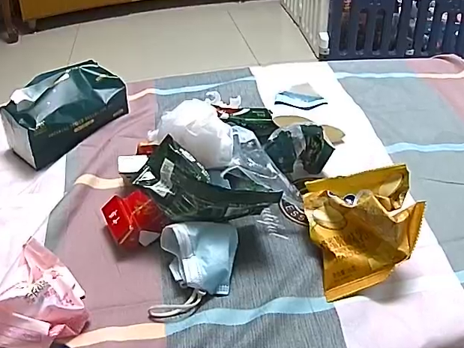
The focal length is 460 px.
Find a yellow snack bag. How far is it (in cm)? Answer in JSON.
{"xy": [358, 218], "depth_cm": 41.1}
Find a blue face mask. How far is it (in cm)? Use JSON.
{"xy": [204, 248], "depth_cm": 39.9}
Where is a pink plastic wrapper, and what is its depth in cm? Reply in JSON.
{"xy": [37, 306], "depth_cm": 33.8}
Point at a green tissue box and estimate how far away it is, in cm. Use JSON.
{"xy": [58, 106], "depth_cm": 52.0}
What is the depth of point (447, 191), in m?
0.513
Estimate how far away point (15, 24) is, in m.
2.073
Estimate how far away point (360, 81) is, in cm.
69.7
